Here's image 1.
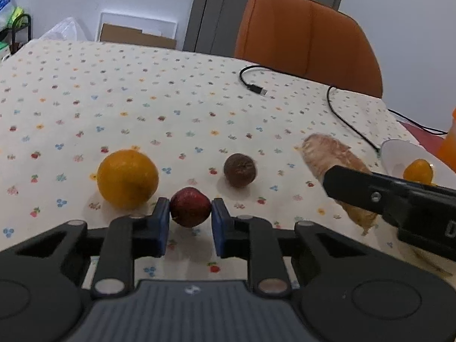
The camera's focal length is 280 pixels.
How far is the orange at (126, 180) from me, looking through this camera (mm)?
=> about 159mm
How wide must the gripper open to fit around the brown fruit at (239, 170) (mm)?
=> about 27mm
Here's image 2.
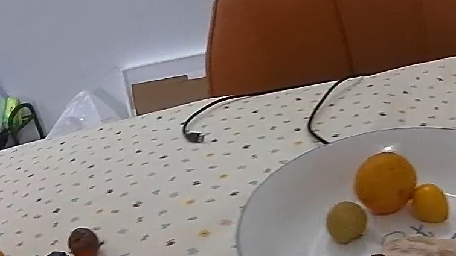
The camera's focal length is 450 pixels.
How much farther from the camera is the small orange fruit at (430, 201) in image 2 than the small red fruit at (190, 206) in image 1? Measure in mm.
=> 118mm
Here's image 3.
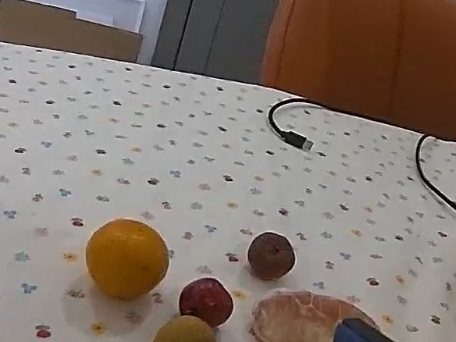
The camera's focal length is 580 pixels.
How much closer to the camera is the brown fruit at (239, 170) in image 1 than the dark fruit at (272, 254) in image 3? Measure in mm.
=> 102mm
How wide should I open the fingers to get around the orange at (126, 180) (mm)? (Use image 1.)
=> about 37mm
